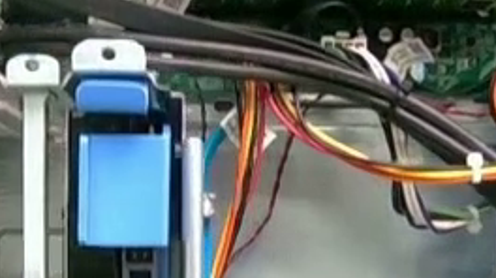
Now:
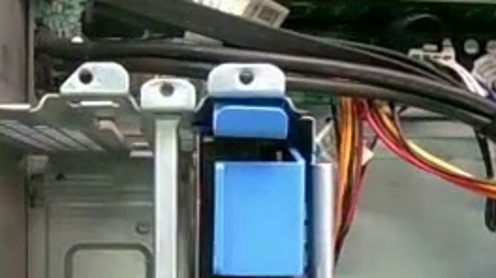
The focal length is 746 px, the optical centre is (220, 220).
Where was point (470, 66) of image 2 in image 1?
[383, 54]
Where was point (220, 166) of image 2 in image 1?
[84, 139]
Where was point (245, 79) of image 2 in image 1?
[107, 56]
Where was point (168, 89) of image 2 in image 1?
[33, 65]
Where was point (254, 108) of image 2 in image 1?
[115, 83]
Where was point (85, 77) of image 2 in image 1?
out of view
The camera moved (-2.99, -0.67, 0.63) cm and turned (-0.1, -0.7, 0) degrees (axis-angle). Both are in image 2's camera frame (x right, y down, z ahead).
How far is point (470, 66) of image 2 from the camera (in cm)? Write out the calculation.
Match in image 1: (383, 54)
Lens distortion: small
With the camera's turn undone = (383, 54) rotated by (0.1, 0.7, 0) degrees = (393, 52)
Shift in x = 393 - 470 = -77 px
Pixels from centre = 393 - 220 = 173 px
Depth = (focal length × move right - pixels from centre × move ahead) / shift = (746 × (-2.99) - 173 × 0.63) / (-77) = (-2230.54 - 108.99) / (-77) = -2339.53 / (-77) = 30.4 cm
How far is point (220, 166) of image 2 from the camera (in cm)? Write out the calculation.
Match in image 1: (84, 139)
Lens distortion: small
With the camera's turn undone = (84, 139) rotated by (0.1, 0.7, 0) degrees = (93, 138)
Shift in x = 93 - 220 = -127 px
Pixels from centre = 93 - 220 = -127 px
Depth = (focal length × move right - pixels from centre × move ahead) / shift = (746 × (-2.99) - (-127) × 0.63) / (-127) = (-2230.54 - (-80.01)) / (-127) = -2150.53 / (-127) = 16.9 cm
